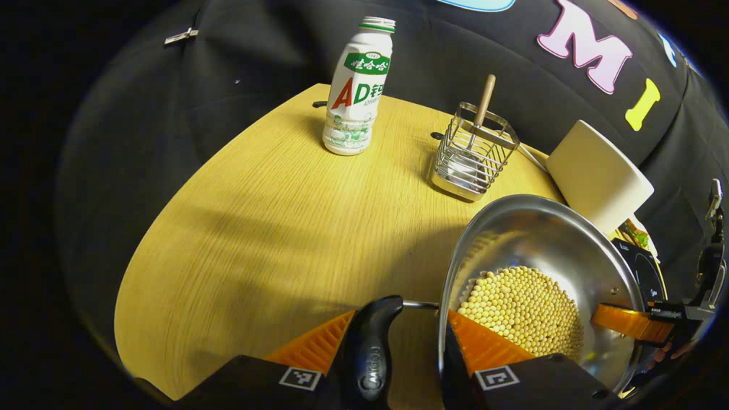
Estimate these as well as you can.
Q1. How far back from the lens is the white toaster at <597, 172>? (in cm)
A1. 24.8

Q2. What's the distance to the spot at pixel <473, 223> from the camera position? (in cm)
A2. 14.3

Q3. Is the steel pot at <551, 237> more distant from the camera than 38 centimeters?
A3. no

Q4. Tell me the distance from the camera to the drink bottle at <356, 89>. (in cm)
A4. 21.8

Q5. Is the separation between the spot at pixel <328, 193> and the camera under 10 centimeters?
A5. no

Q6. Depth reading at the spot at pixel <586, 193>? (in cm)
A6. 27.5

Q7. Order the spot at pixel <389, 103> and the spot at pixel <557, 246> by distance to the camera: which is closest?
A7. spot at pixel <557, 246>

